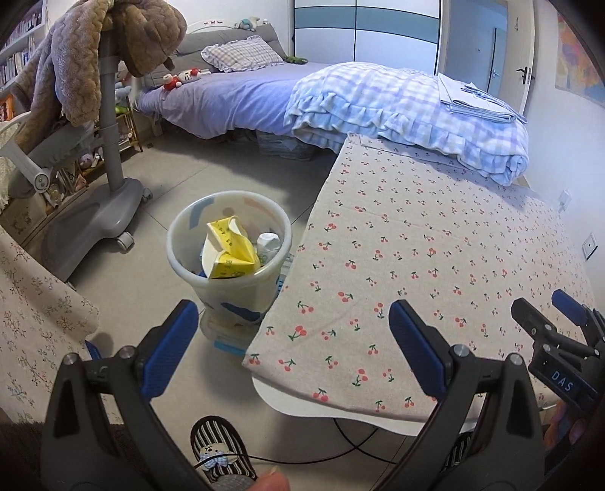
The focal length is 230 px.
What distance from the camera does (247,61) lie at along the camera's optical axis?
4.369 ft

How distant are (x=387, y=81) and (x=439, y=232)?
1.475ft

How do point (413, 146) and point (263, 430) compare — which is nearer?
point (263, 430)

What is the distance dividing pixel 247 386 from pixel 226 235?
349mm

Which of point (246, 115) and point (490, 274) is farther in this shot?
point (246, 115)

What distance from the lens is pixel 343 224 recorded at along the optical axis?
0.323 m

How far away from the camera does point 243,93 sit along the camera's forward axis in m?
0.779

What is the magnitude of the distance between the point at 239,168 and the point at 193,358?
32.91 inches

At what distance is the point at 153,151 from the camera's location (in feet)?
4.170

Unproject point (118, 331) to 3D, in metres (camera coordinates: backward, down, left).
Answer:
(-0.479, 0.266, 0.495)

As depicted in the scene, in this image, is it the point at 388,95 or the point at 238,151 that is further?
the point at 238,151

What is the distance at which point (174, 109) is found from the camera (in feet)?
3.351

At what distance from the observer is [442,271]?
0.862ft

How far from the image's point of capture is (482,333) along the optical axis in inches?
7.66

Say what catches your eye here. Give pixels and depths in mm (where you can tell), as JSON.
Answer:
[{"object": "folded checked blanket", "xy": [397, 110], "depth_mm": 469}, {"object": "grey rolling stand", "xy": [110, 181], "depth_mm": 716}, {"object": "striped slipper", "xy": [219, 450]}, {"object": "white crumpled bottle", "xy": [267, 242], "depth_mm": 356}, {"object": "white translucent trash bin", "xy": [189, 242], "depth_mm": 368}, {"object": "crumpled yellow carton", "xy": [231, 251], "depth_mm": 286}]

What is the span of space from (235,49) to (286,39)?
1.248m

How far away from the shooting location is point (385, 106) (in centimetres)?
48.6

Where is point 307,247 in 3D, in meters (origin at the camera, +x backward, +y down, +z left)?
(-0.294, 0.012, -0.019)
